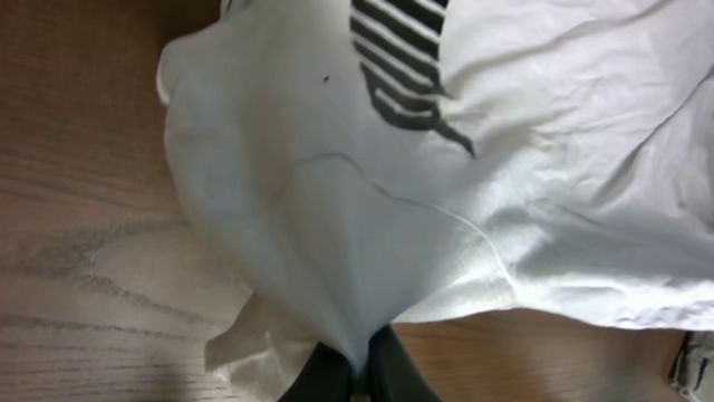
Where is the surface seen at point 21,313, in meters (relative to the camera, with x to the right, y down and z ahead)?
(-0.202, 0.067, 0.214)

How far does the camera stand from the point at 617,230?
1.321ft

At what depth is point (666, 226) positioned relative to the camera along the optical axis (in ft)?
1.419

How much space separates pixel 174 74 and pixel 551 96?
0.343m

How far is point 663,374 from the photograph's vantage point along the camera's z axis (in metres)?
0.502

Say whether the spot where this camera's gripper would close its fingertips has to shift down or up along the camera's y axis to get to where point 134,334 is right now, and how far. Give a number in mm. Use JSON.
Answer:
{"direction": "down", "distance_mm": 55}

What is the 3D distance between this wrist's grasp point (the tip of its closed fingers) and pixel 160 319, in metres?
0.206

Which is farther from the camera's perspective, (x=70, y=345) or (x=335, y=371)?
(x=70, y=345)

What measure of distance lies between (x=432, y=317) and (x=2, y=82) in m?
0.341

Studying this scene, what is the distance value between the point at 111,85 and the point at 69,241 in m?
0.099

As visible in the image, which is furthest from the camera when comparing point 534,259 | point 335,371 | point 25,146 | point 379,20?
point 534,259

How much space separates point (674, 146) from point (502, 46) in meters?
0.302

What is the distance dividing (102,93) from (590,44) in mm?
450

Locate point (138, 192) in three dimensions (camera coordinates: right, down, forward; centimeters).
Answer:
(-14.3, -0.6, 23.3)

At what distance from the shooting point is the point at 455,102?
12.52 inches

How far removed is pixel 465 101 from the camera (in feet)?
1.057

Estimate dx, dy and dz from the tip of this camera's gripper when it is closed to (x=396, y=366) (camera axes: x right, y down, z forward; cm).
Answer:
(0.7, -0.5, -3.2)

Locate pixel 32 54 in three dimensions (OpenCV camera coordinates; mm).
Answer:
(-188, -84, 206)

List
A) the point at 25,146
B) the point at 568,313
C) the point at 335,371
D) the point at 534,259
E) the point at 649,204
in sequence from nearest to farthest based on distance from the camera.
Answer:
the point at 335,371
the point at 25,146
the point at 534,259
the point at 568,313
the point at 649,204

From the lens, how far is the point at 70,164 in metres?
0.217

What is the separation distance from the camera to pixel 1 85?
202 millimetres

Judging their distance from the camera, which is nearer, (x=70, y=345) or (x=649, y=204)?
(x=70, y=345)

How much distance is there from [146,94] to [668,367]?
70.3 cm

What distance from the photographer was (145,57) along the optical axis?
22.8 cm

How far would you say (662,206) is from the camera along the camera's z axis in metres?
0.438

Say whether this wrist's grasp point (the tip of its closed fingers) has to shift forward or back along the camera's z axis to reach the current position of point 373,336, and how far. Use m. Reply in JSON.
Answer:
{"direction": "back", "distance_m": 0.019}

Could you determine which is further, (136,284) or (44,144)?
(136,284)
